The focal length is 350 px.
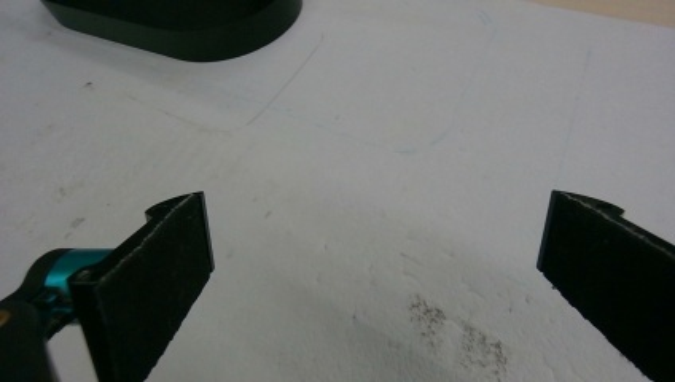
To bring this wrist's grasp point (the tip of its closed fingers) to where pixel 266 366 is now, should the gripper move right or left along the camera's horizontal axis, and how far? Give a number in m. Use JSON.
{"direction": "left", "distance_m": 0.044}

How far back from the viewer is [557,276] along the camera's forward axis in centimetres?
8.6

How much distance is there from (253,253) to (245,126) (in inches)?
4.02

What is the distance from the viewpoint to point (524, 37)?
282mm

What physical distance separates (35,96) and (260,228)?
25.6cm

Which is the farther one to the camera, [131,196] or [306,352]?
[131,196]

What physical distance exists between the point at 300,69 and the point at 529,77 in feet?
0.582

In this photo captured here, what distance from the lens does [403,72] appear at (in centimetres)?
27.2

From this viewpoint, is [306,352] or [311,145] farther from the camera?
[311,145]

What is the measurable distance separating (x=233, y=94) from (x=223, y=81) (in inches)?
0.75

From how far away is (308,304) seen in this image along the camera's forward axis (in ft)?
0.602

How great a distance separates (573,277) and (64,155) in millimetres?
319

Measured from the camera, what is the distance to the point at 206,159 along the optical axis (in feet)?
0.798

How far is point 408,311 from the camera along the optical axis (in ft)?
0.582

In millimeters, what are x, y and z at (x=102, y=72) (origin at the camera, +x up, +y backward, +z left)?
(106, -308, 211)

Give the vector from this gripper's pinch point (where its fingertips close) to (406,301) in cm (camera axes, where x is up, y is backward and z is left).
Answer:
(-5.1, -6.7, -2.7)

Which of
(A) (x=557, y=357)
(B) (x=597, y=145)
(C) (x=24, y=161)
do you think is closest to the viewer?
(A) (x=557, y=357)

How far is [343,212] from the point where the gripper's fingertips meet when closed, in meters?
0.099

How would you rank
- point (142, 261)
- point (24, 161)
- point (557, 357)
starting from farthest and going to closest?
point (24, 161), point (557, 357), point (142, 261)

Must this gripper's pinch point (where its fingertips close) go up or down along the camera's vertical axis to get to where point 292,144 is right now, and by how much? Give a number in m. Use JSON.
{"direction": "up", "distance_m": 0.039}

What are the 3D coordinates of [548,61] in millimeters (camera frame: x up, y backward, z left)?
(99, -264, -163)

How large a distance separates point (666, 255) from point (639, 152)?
8.00 inches

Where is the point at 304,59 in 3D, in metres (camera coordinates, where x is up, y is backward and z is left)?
(0.110, -0.292, 0.027)

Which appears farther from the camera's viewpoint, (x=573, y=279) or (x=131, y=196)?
(x=131, y=196)

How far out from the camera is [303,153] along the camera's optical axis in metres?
0.238

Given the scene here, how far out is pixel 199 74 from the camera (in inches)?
11.58

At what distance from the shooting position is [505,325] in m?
0.169
